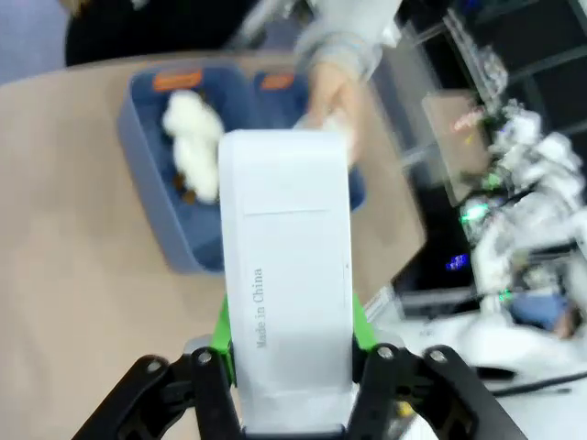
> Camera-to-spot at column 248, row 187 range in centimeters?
11.8
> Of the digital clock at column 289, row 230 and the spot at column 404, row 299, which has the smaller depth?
digital clock at column 289, row 230
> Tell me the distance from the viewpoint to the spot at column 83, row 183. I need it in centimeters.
38.4
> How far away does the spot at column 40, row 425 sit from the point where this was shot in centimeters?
27.4
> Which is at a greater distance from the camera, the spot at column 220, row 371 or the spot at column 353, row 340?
spot at column 353, row 340
